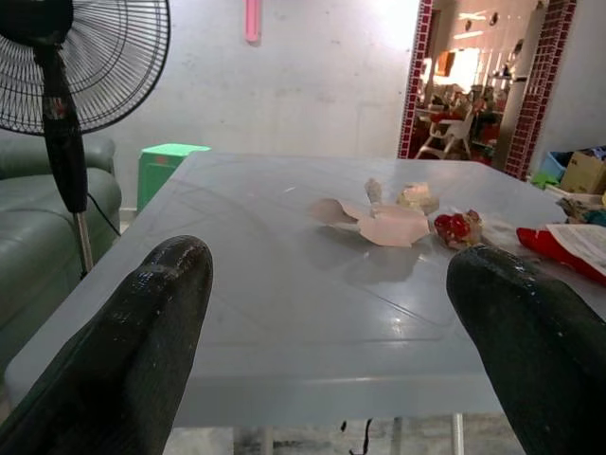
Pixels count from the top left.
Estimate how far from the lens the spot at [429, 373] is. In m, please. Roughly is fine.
0.26
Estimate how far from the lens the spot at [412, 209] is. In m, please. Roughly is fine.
0.51
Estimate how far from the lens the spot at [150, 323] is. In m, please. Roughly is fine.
0.07
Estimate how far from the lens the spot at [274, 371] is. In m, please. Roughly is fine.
0.26
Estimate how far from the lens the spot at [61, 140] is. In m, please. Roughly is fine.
0.78
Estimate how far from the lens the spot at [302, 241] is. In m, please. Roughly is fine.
0.47
